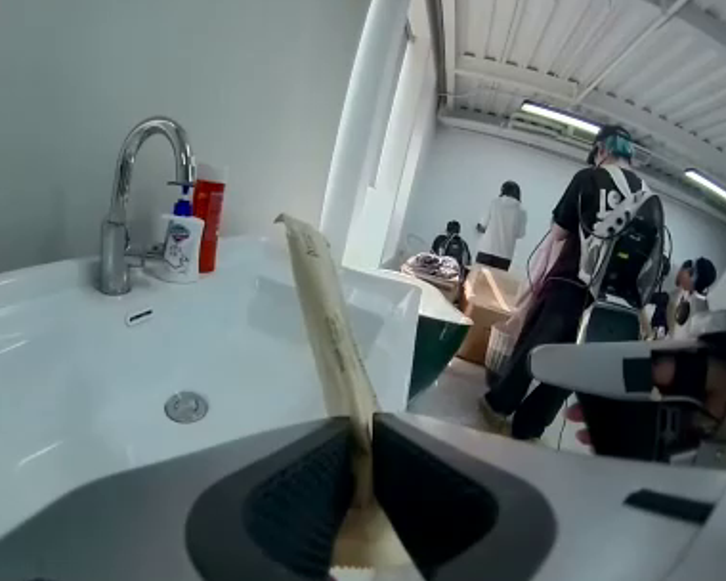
In terms of distance to the camera, between the spot at (335, 151) and the long tan toiletry pack located at (323, 318) the larger belongs to the spot at (335, 151).
In terms of distance to the camera, between the spot at (545, 146) and the spot at (446, 35) the larger belongs to the spot at (545, 146).
In terms of distance to the camera, between the spot at (111, 415) and the spot at (123, 308) the larger belongs to the spot at (123, 308).
In terms of distance to the camera, between the spot at (293, 130) and the spot at (574, 69) the larger belongs to the spot at (574, 69).
